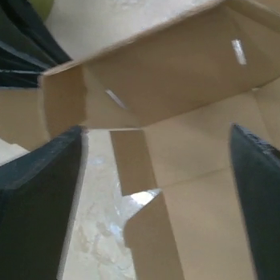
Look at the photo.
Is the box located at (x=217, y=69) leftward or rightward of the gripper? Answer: Right
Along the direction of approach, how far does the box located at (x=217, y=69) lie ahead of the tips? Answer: Approx. 0.074m
